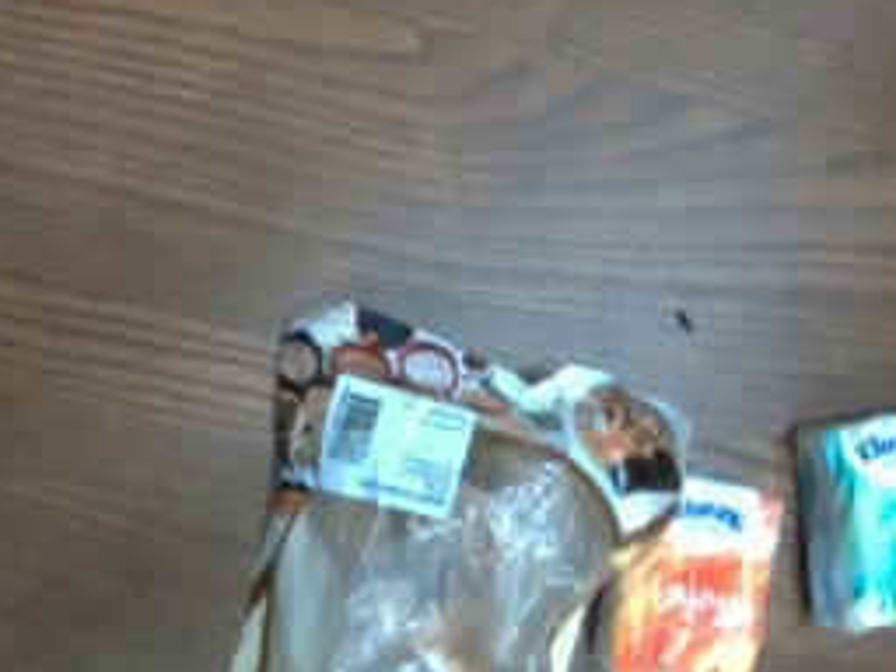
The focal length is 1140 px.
### How wide is the white barcode label located at (397, 435), for grasping purposes? Measure in centimeters. No need to be exact. Write numbers in words.
Five centimetres.

### So how far away from us is the white barcode label located at (397, 435) in this picture? Measure in centimeters. No need to be exact. Write numbers in words.
Thirty-eight centimetres.

